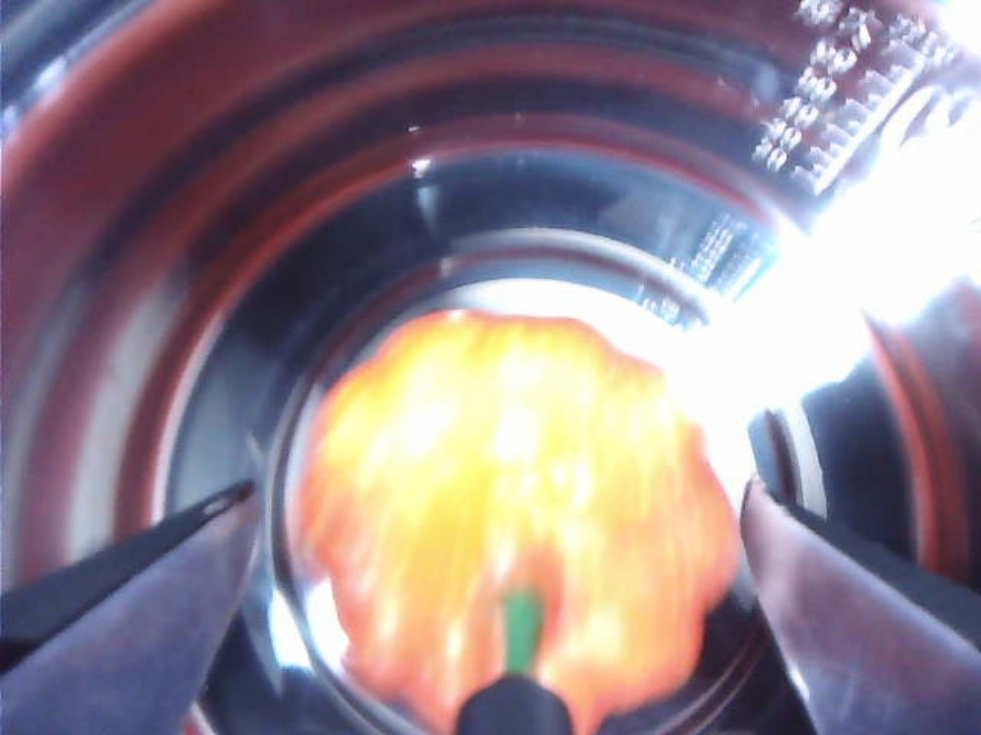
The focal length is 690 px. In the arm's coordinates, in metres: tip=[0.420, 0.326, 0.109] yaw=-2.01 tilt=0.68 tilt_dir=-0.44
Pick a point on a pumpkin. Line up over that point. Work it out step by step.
Pumpkin: at (501, 455)
Spot straight below the gripper: (502, 498)
Error right in the image ≈ 0.000 m
Error up in the image ≈ 0.003 m
Image right, in the arm's axes = (cos(yaw), sin(yaw)) = (cos(-2.01), sin(-2.01)) = (-0.425, -0.905)
Image up, in the arm's axes = (-sin(yaw), cos(yaw)) = (0.905, -0.425)
Move = error right × image right + error up × image up = 0.000 × (-0.425, -0.905) + 0.003 × (0.905, -0.425) = (0.003, -0.001) m
Target = tip + move = (0.420, 0.326) + (0.003, -0.001) = (0.423, 0.325) m
Length of the move = √(0.003² + (-0.001)²) = 0.003 m
Lined up before the move (within 0.02 m)? 0.003 < 0.02, so yes
